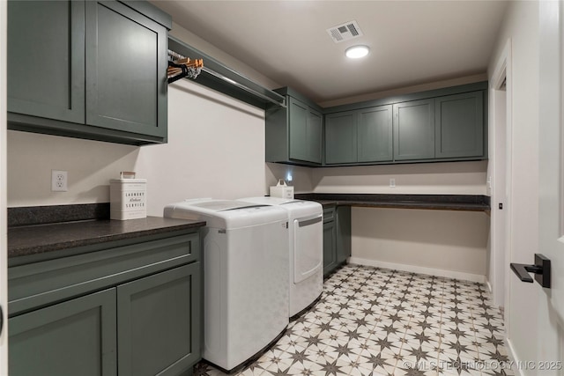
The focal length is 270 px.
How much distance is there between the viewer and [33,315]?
958mm

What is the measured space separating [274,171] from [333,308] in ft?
5.53

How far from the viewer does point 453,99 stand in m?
3.08

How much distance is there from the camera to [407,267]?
11.7 ft

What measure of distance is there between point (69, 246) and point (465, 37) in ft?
10.3

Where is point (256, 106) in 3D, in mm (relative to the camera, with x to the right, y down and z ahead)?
(-292, -921, 3043)

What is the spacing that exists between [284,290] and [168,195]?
115 centimetres

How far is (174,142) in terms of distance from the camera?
215 cm

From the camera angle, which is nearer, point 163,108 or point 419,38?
point 163,108

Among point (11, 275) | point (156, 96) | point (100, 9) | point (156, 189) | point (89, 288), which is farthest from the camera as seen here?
point (156, 189)

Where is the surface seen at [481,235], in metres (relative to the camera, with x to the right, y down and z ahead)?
(2.34, 0.56, 3.17)

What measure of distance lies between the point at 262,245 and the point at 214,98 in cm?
149

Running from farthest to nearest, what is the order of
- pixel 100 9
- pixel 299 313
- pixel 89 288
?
pixel 299 313, pixel 100 9, pixel 89 288

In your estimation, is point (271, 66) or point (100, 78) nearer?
point (100, 78)

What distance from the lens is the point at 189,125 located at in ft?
7.43

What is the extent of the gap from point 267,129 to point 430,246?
2.53 metres

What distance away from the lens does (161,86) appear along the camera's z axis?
170 cm

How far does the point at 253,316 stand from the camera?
1.75 meters

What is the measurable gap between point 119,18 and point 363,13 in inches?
64.6

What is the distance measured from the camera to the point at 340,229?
141 inches

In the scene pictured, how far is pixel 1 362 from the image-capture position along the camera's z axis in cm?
47

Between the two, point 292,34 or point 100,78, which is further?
point 292,34

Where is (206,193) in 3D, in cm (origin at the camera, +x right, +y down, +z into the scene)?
(-67, 5, 242)
